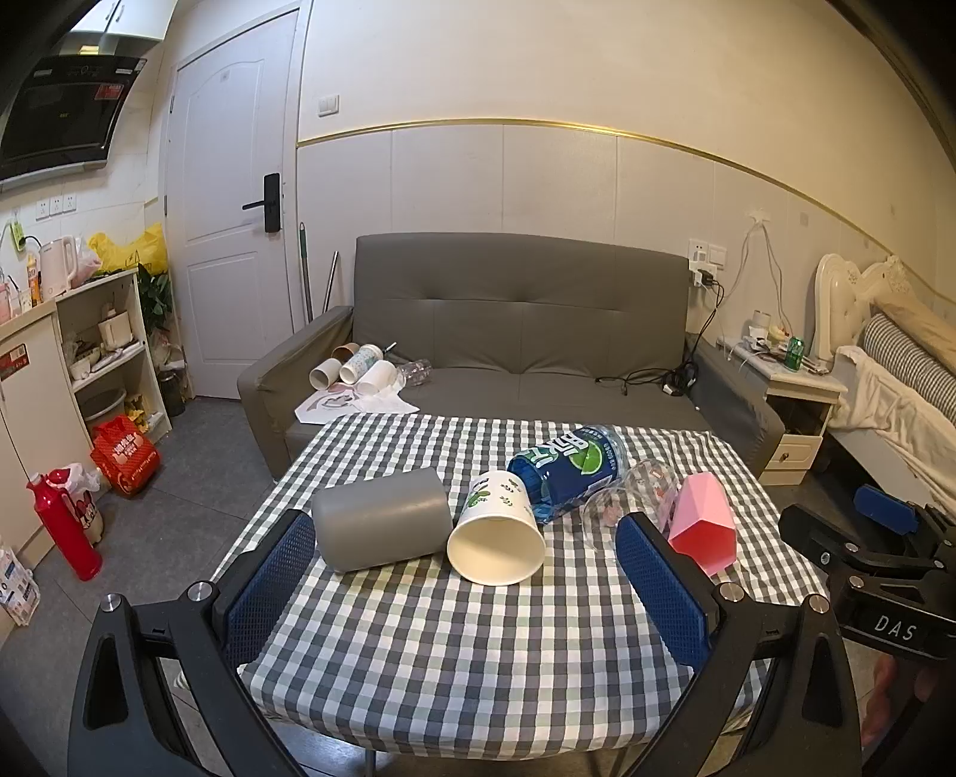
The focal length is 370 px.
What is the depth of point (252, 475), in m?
1.149
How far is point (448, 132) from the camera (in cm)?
101.3
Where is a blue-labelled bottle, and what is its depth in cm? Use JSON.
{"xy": [562, 470], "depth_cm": 30.8}
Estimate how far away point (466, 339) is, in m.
1.194
